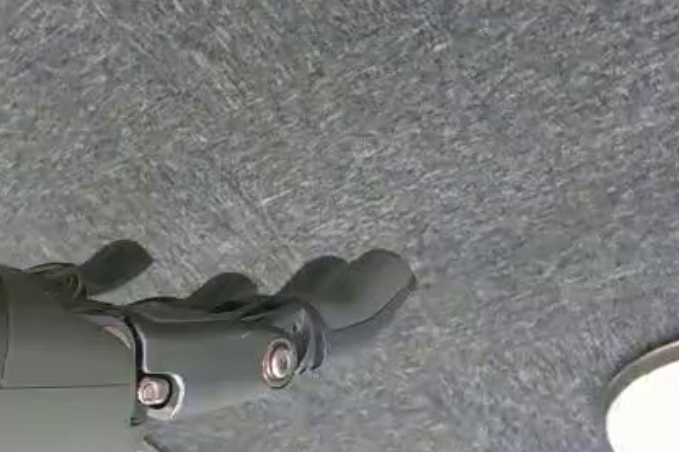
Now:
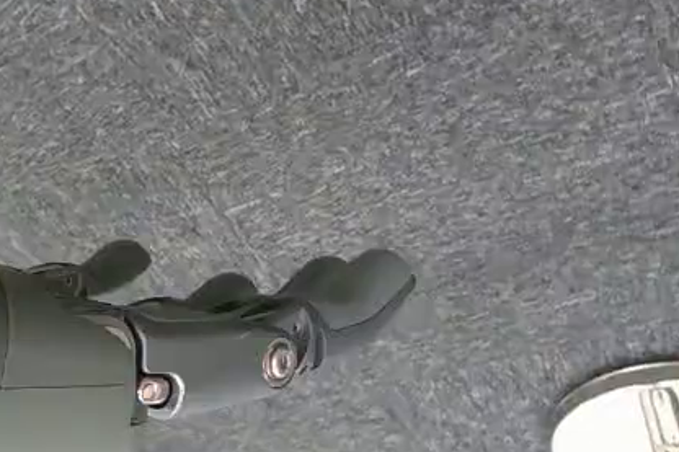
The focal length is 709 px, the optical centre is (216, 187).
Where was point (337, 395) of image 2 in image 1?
[380, 385]
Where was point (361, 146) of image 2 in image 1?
[391, 127]
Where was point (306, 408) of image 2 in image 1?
[348, 401]
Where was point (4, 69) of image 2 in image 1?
[25, 74]
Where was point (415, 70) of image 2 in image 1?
[443, 45]
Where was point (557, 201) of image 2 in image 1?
[598, 171]
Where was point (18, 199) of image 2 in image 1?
[47, 205]
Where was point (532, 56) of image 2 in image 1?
[565, 21]
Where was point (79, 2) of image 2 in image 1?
[97, 0]
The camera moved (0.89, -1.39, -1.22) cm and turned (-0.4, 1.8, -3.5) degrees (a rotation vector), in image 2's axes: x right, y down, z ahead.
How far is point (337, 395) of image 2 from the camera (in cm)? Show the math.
Match in image 1: (380, 385)
Lens distortion: small
Corrected for the turn = (380, 385) rotated by (0.4, -1.8, 3.5) degrees = (344, 387)
Parallax in y = 387 - 395 = -8 px, too small to triangulate
Depth by eye ≈ 109.1 cm
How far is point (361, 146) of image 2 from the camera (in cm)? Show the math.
Match in image 1: (391, 127)
Lens distortion: small
Corrected for the turn = (391, 127) rotated by (0.4, -1.8, 3.5) degrees = (371, 133)
Parallax in y = 133 - 146 = -13 px
Pixels from centre = 133 - 187 = -54 px
Depth = (focal length * move down - pixels from centre * move ahead) / parallax = (709 * (-1.39) - (-54) * (-1.22)) / (-13) = (-985.51 - 65.88) / (-13) = -1051.39 / (-13) = 80.9 cm
